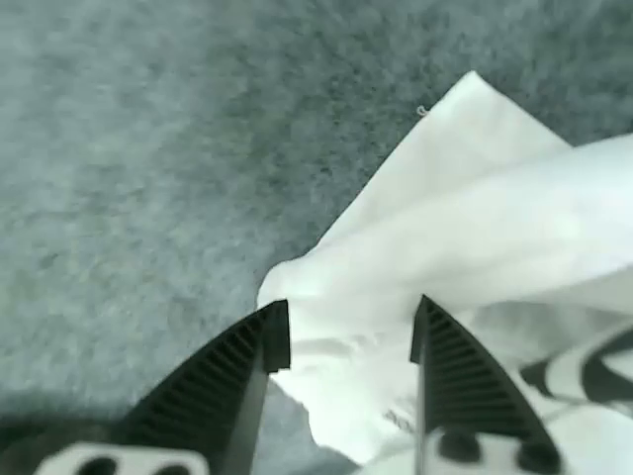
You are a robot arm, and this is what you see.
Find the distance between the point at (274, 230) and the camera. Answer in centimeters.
Looks like 15.5 centimeters.
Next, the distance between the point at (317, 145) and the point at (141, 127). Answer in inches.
Best guess: 2.4 inches.
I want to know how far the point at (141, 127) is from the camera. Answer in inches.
I'd estimate 6.0 inches.
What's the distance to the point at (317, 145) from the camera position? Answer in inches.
It's 5.8 inches away.
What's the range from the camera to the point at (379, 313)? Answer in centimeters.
Close to 14.4 centimeters.
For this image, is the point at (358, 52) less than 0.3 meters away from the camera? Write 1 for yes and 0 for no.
1
